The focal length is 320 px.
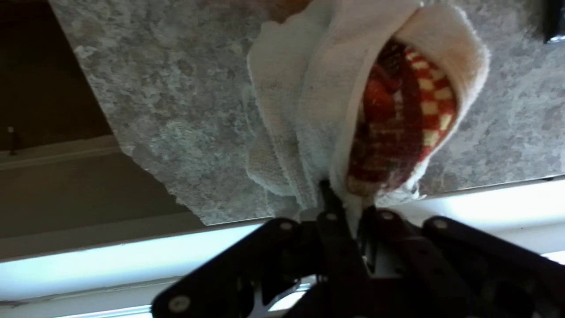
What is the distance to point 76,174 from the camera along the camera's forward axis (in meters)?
0.792

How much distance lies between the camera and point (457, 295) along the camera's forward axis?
77 mm

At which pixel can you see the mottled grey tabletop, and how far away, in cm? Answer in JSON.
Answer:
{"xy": [185, 110], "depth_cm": 32.6}

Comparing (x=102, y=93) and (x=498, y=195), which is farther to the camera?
(x=498, y=195)

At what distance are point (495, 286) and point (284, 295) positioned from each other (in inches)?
2.74

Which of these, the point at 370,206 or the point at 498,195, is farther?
the point at 498,195

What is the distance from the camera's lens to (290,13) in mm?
282

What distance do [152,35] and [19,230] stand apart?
57.7 cm

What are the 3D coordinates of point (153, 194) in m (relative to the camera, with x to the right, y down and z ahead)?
(-0.267, 0.069, 0.660)

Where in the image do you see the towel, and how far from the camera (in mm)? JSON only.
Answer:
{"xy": [322, 80], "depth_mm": 158}

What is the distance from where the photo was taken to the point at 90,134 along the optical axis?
918 mm

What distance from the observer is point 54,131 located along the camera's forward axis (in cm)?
90.7

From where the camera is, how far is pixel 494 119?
1.144 feet

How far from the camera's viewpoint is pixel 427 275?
8.7cm

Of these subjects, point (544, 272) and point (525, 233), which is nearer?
point (544, 272)

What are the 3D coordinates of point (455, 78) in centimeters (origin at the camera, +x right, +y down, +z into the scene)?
(7.7, -3.8, 14.7)

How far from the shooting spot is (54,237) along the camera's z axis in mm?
547

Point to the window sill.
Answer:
[132, 255]

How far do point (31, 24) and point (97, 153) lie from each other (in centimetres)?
33.3

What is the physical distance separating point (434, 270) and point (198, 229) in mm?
431
